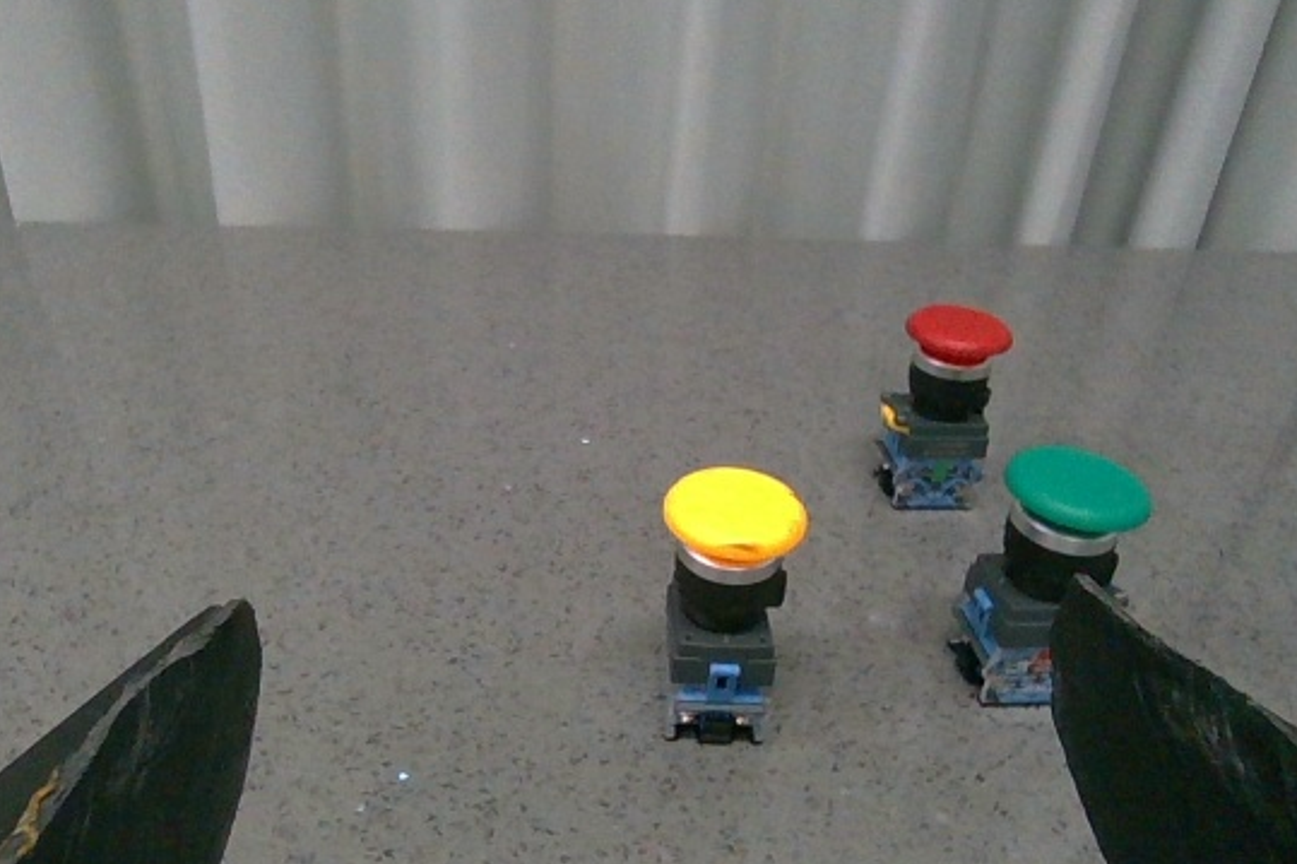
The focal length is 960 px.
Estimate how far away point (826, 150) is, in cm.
67.0
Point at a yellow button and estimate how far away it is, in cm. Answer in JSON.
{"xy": [735, 516], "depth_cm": 25.6}
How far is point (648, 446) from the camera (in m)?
0.43
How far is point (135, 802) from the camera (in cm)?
7.4
